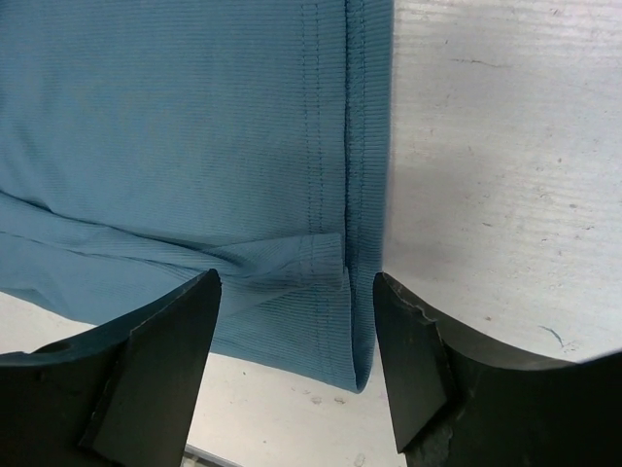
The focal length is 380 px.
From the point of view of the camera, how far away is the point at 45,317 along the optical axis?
0.290 metres

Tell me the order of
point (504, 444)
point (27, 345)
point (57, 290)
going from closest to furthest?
point (504, 444), point (57, 290), point (27, 345)

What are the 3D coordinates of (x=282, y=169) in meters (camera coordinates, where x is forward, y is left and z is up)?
(0.168, 0.013, 0.031)

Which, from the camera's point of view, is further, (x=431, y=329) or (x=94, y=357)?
(x=431, y=329)

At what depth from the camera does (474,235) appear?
6.01 inches

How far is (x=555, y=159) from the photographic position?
13.1 cm

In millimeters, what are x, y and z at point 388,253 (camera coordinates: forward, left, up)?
(169, -34, -6)

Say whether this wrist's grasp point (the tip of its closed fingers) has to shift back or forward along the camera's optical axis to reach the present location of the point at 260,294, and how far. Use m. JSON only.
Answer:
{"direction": "forward", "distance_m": 0.040}

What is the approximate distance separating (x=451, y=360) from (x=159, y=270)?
0.583 feet

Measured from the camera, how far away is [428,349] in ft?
0.267

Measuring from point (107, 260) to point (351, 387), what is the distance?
158 mm

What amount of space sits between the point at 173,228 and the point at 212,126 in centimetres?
6.3

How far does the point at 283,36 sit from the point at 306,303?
116 millimetres

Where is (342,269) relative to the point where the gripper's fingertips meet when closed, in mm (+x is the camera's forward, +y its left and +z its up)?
(20, -20, 3)

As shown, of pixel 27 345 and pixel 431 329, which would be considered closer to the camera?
pixel 431 329

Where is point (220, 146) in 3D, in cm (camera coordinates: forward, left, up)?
(17.4, 4.2, 4.2)

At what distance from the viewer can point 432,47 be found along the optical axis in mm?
129

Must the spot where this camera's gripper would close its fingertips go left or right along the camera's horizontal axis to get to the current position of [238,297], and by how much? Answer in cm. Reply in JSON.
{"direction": "left", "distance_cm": 3.1}

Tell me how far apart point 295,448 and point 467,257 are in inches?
7.14

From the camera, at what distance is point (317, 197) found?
0.549 feet

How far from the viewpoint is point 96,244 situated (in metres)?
0.220

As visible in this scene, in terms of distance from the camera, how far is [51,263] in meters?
0.243

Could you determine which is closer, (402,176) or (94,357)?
(94,357)

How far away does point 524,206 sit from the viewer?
0.464ft

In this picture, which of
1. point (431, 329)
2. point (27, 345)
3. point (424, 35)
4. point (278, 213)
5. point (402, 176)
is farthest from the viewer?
point (27, 345)

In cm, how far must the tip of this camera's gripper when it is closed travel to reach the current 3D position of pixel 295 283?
3.1

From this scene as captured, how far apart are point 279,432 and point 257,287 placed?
124mm
